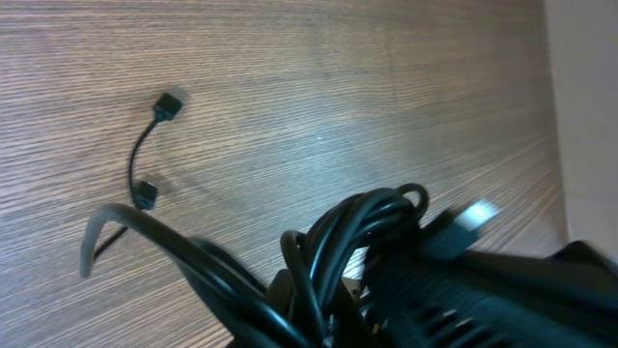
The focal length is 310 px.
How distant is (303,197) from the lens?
294mm

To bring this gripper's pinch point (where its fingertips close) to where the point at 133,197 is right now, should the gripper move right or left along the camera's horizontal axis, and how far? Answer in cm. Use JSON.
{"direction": "left", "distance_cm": 12.1}

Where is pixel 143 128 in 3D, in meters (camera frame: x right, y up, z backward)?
(-0.117, 0.033, -0.219)

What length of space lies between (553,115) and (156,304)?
0.763 metres

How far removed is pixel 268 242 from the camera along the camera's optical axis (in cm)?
27.3

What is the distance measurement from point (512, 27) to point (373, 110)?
0.378m

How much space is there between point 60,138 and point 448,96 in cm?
42.2

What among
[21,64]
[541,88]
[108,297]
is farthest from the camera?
[541,88]

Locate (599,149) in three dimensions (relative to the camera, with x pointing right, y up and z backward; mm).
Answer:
(560, 49, -599)

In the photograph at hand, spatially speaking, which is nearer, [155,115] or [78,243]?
[78,243]

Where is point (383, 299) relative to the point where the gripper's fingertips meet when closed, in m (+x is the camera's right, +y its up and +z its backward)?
(0.026, -0.008, -0.009)

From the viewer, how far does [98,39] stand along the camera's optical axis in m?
0.204

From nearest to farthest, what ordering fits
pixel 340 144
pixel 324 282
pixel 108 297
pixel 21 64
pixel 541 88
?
pixel 324 282
pixel 21 64
pixel 108 297
pixel 340 144
pixel 541 88

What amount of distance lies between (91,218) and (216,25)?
6.62 inches

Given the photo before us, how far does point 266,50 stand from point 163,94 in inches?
3.81

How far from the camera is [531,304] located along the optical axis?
0.084 meters

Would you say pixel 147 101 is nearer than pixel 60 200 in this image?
No

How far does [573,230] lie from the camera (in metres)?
0.670

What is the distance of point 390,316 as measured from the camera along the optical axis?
0.103 metres

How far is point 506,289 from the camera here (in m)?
0.090

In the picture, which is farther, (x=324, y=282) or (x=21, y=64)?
(x=21, y=64)

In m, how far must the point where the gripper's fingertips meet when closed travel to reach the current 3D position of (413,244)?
0.038

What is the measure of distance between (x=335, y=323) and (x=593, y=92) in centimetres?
76.3

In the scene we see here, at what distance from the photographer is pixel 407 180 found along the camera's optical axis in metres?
0.376

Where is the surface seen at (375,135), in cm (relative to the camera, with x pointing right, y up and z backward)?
(7.2, 4.3, -34.6)

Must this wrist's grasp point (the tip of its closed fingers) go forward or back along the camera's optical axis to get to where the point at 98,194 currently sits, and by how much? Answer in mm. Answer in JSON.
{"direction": "forward", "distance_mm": 109}

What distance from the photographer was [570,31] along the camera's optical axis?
585 millimetres
